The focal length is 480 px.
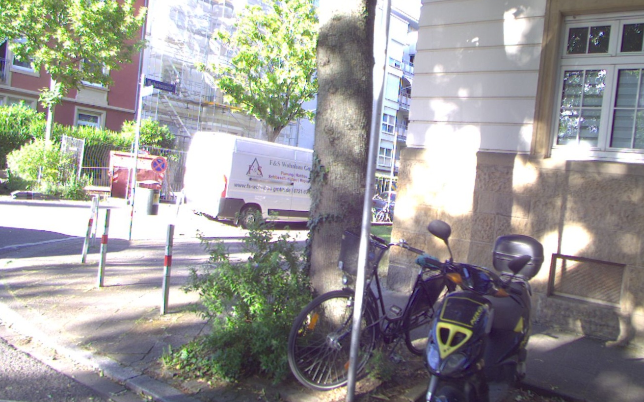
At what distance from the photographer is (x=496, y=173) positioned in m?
6.02

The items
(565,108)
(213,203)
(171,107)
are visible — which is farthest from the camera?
(171,107)

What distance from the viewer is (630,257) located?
507 centimetres

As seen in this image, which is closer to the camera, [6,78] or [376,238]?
[376,238]

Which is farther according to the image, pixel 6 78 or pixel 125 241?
pixel 6 78

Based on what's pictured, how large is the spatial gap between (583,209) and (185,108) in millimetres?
28079

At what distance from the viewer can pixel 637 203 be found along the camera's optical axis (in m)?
5.04

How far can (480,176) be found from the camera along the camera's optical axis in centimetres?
614

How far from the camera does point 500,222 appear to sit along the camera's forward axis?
5.97 m

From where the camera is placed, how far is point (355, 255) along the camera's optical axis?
3.80 metres

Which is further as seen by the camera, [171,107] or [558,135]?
[171,107]

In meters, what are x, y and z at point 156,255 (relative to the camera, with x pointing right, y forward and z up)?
(-2.72, 8.36, -0.87)

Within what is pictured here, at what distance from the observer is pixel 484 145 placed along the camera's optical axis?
244 inches

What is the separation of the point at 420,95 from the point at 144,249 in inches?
213

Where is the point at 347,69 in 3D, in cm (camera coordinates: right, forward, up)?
(22, 397, 104)

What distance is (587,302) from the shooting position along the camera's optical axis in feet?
17.9

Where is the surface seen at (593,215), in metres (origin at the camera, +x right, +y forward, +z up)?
(3.13, 5.31, -0.16)

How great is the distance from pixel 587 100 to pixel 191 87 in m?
27.9

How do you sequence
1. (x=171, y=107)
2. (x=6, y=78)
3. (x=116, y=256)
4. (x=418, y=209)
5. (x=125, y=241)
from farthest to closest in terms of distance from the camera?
1. (x=171, y=107)
2. (x=6, y=78)
3. (x=125, y=241)
4. (x=116, y=256)
5. (x=418, y=209)

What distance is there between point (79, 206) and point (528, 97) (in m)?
14.2

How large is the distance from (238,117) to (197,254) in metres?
24.6

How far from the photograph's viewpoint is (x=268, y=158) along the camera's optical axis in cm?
1375

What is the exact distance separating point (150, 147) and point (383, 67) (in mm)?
20981
